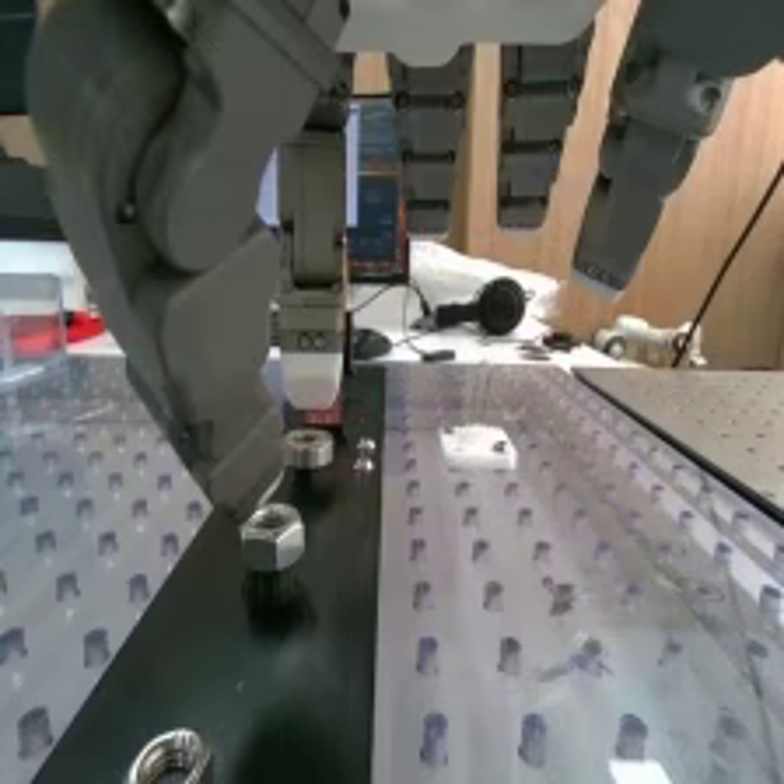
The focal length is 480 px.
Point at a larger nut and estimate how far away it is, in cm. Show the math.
Position in the image: (274, 537)
Opposite edges: (243, 539), (302, 539)
Size in the image = 302 - 243 = 59 px
Physical size ≈ 1.8 cm
Distance from the camera = focal length × physical size / size in the image = 480 × 1.8 / 59 = 14.6 cm
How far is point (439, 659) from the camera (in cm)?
13.7
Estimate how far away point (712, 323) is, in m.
2.82
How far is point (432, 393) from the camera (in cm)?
38.1
